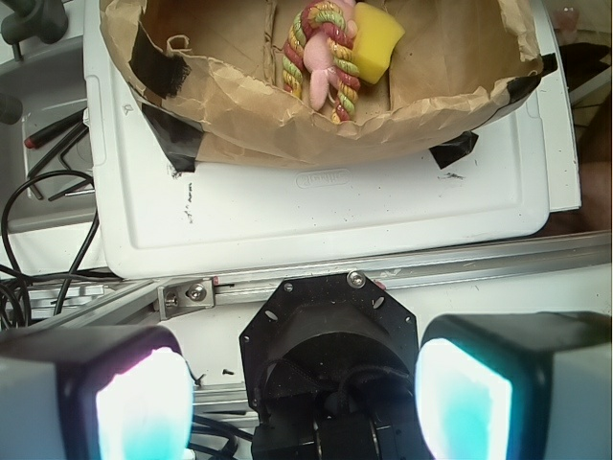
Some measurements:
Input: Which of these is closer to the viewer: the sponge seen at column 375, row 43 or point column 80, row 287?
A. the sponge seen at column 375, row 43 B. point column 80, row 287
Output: A. the sponge seen at column 375, row 43
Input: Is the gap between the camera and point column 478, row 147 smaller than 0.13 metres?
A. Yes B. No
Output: B. No
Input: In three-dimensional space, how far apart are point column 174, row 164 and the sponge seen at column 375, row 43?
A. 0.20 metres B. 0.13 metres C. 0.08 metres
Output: A. 0.20 metres
